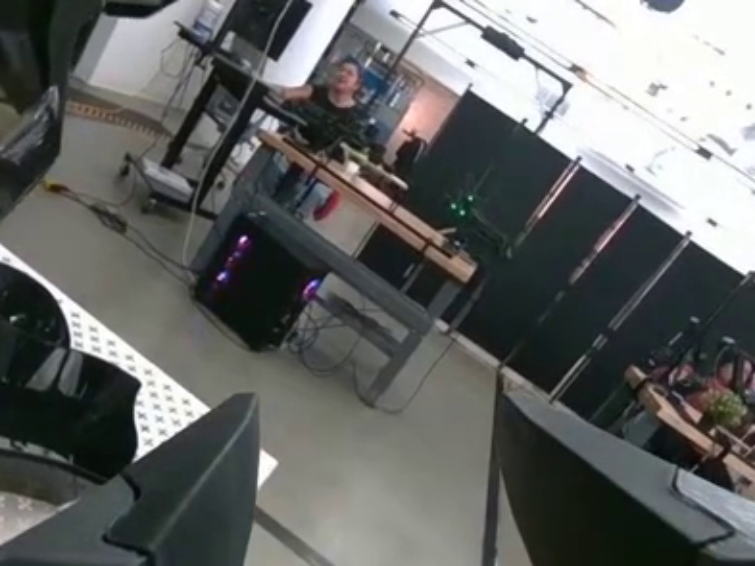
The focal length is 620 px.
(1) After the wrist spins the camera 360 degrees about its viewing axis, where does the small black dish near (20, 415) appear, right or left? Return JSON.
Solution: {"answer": "left"}
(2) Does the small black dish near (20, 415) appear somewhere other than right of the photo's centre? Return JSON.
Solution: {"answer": "yes"}
